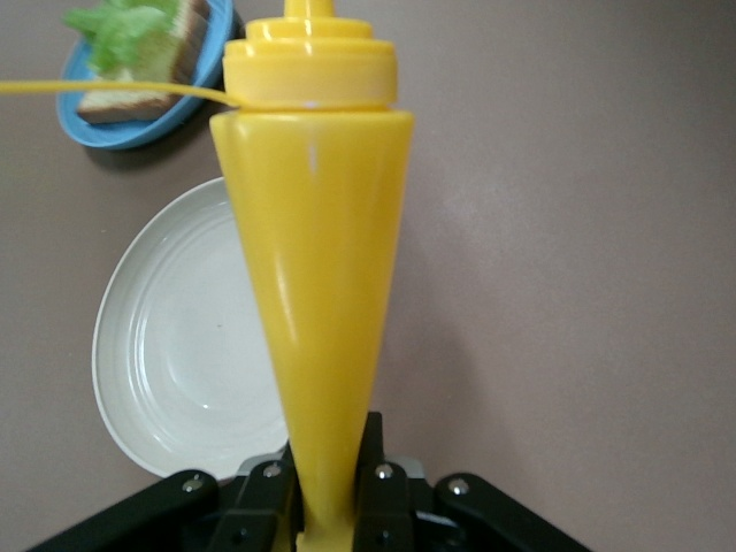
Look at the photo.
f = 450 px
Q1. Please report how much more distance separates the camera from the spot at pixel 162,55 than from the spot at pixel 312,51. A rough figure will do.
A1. 0.31 m

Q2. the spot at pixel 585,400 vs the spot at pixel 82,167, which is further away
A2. the spot at pixel 82,167

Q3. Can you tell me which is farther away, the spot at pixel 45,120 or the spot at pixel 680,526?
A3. the spot at pixel 45,120

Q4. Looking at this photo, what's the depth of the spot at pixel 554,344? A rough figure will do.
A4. 0.23 m

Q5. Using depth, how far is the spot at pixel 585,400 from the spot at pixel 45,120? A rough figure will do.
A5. 0.58 m

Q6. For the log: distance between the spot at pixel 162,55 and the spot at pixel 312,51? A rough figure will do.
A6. 0.39 m

